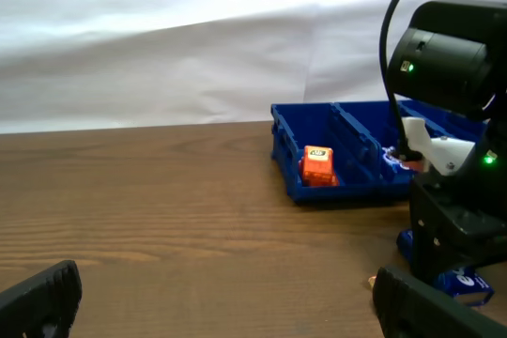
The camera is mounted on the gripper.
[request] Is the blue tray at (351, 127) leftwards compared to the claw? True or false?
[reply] False.
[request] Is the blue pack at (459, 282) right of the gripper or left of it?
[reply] Right.
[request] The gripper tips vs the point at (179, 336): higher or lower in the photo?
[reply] Higher.
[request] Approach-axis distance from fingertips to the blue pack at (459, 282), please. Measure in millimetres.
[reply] Roughly 130 millimetres.
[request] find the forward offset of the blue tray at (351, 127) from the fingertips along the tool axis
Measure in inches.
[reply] Roughly 12.7 inches.
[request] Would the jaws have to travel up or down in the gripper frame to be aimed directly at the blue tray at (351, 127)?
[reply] Down.
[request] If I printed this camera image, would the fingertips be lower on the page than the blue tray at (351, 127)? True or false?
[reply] True.
